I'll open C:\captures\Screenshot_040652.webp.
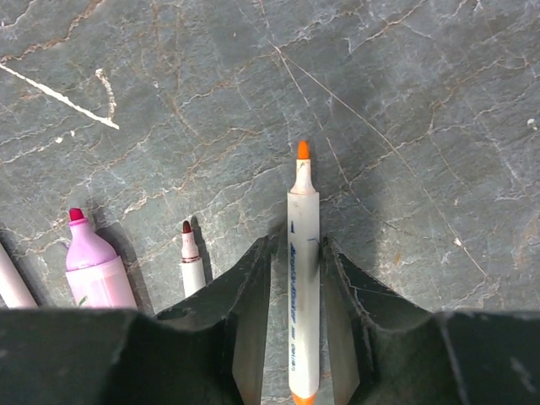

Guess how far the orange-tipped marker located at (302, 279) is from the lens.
14.4 cm
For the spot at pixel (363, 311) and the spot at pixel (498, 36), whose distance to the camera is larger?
the spot at pixel (498, 36)
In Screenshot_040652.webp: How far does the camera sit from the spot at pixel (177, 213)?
16.0 cm
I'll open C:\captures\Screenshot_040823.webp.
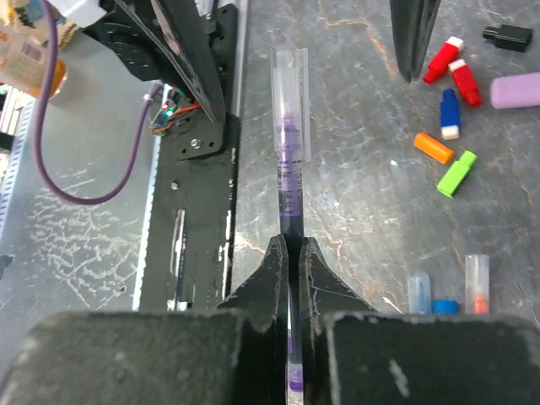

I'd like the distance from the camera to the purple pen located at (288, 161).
14.6 cm
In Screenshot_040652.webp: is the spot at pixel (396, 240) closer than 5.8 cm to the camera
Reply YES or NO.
NO
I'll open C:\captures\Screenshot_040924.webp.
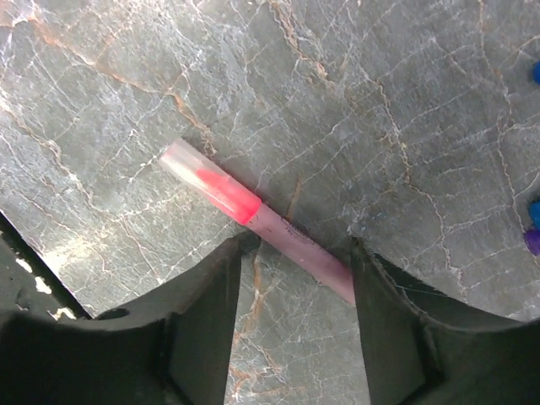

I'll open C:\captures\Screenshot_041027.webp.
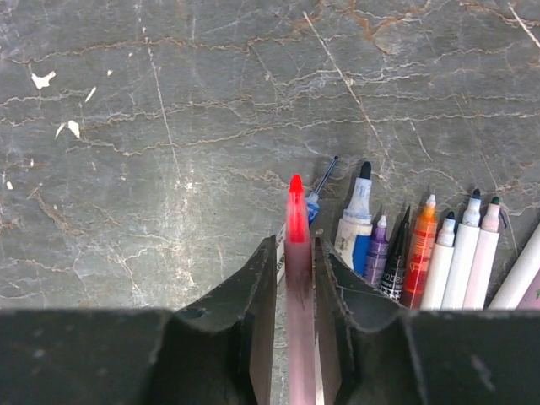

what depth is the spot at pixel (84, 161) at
17.6 cm
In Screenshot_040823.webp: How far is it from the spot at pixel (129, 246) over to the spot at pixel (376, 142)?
30.6 cm
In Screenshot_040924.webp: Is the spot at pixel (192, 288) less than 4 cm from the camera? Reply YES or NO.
NO
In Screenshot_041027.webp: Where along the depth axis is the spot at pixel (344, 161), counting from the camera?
16.4 cm
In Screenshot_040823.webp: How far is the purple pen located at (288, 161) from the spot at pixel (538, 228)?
19.1 cm
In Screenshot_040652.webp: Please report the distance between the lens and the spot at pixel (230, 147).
15.2 cm
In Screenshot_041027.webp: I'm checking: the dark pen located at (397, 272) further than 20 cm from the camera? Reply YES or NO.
NO
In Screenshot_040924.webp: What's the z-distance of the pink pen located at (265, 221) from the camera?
14.5 cm
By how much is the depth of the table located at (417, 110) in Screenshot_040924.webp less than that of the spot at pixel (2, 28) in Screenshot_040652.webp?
3.4 cm
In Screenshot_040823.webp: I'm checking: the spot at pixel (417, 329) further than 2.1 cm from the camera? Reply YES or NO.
YES
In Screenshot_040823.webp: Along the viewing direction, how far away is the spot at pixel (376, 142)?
30.7 cm
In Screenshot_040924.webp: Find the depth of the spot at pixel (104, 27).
12.6 cm
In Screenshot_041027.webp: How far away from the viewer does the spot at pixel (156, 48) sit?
16.6 cm
